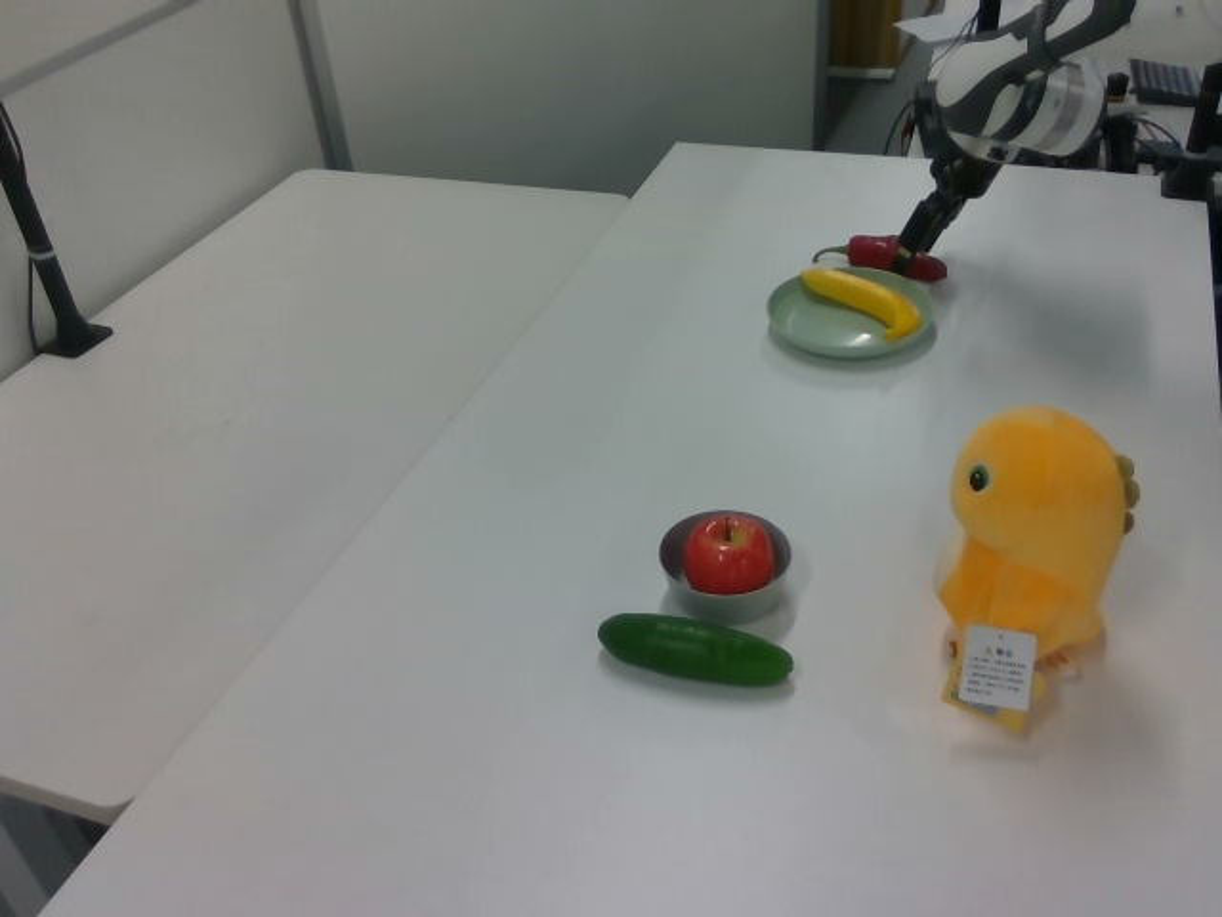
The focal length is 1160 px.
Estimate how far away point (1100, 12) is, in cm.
105.9
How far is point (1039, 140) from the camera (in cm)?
123.9
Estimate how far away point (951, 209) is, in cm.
142.5
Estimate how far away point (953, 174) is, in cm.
138.4
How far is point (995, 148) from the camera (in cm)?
134.4
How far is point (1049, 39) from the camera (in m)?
1.110
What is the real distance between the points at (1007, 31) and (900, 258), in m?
0.342
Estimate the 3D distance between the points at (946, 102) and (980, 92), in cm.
4.4
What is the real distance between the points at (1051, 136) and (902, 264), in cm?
26.6
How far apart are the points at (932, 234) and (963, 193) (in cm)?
6.1
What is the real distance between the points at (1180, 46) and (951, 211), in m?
0.402
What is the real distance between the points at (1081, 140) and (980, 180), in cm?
15.7
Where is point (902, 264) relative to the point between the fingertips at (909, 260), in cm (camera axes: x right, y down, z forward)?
-2.1, 1.2, -4.5
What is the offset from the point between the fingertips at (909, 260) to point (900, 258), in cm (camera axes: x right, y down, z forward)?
-2.4, 0.6, -4.7
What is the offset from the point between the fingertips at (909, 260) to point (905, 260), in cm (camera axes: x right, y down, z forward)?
-1.8, 0.9, -5.1
